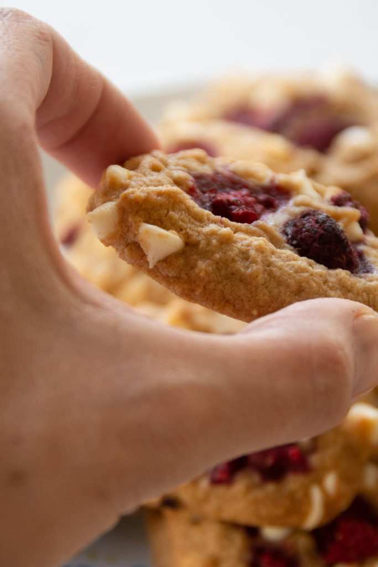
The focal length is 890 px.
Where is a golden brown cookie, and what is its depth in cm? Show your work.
Location: (119, 270)
Edge pixels: (55, 211), (235, 331)
Apparent size = sqrt((235 - 55)^2 + (331 - 211)^2) = 216 px
True size: about 5.7 cm
Depth = focal length * true size / apparent size = 890 * 5.7 / 216 = 23.5 cm
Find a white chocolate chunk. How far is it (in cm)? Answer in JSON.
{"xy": [158, 242], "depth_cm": 13.7}
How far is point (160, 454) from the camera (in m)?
0.118
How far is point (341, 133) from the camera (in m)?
0.246
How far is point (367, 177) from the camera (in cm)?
23.0
